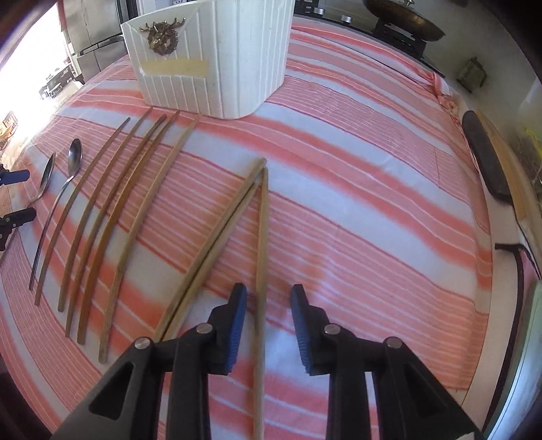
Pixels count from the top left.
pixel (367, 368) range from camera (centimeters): 6.3
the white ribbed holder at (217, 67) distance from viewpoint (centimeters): 12.7
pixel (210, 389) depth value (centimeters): 10.0
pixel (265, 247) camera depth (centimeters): 13.6
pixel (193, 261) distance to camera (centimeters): 13.0
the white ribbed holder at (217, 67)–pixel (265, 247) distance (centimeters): 15.1
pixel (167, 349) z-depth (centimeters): 6.8
